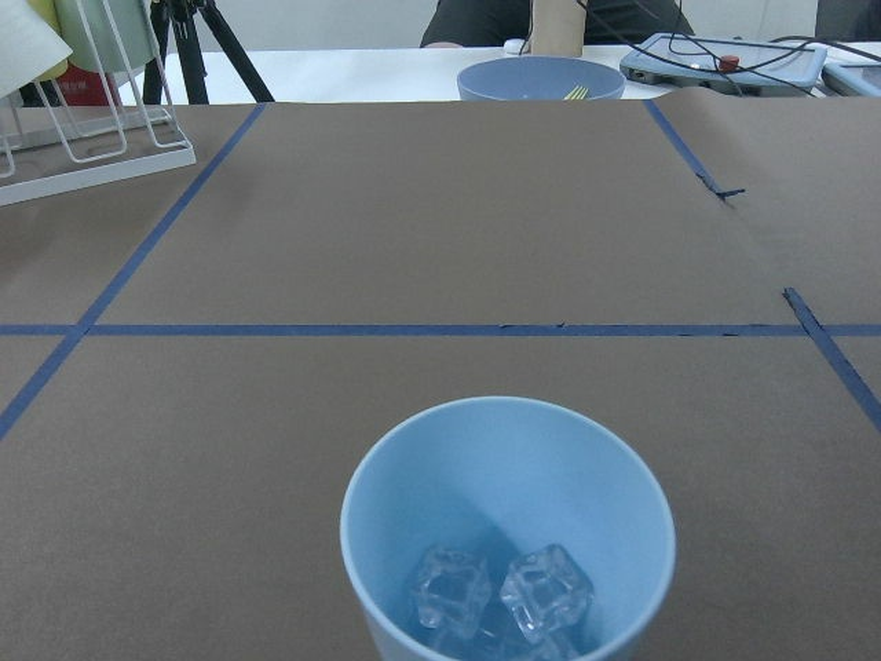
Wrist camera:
Q1. If you index the photo as a matrix with rows counted from the top, does the light blue cup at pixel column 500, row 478 sit in a later row than the ice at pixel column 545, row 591?
A1. No

Q2. If the photo were read like a map with north at the top, which of the ice or the light blue cup would be further north?
A2. The light blue cup

